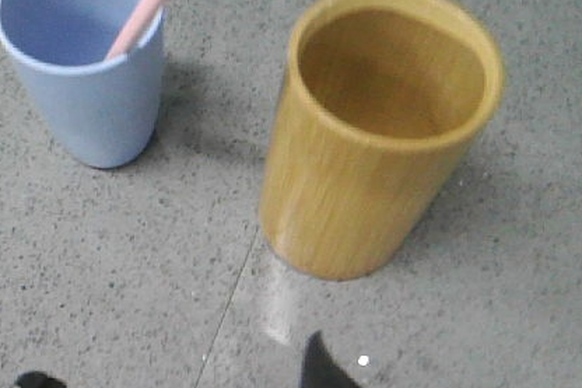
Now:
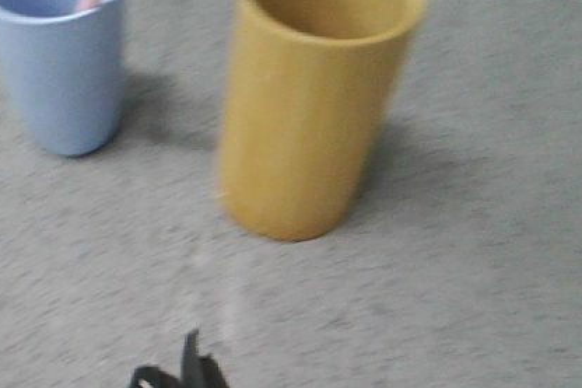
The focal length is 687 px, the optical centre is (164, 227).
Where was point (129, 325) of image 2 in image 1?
[167, 371]
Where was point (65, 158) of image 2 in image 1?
[98, 171]
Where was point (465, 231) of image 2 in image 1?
[523, 274]
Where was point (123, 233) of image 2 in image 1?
[162, 262]
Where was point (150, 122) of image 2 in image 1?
[189, 126]
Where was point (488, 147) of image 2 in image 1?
[559, 169]
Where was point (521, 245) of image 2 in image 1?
[581, 294]
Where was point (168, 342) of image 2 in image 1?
out of view
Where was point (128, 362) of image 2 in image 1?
out of view
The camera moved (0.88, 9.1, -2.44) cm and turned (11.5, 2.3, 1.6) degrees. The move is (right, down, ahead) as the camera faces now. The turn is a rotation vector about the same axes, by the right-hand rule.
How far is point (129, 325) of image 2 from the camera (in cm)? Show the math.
Same point in image 1: (167, 371)
Lens distortion: small
Corrected for the turn = (167, 371) rotated by (-11.5, -2.3, -1.6) degrees = (145, 524)
Parallax in y = 524 − 325 = 199 px
Pixels from centre = 524 − 227 = 297 px
Depth = (focal length × move down − pixels from centre × move ahead) / parallax = (687 × 9.1 − 297 × (-2.44)) / 199 = (6251.7 − (-724.68)) / 199 = 6976.38 / 199 = 35.1 cm
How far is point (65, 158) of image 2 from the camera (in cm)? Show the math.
Same point in image 1: (98, 171)
Lens distortion: small
Corrected for the turn = (98, 171) rotated by (-11.5, -2.3, -1.6) degrees = (70, 312)
Parallax in y = 312 − 158 = 154 px
Pixels from centre = 312 − 227 = 85 px
Depth = (focal length × move down − pixels from centre × move ahead) / parallax = (687 × 9.1 − 85 × (-2.44)) / 154 = (6251.7 − (-207.4)) / 154 = 6459.1 / 154 = 41.9 cm
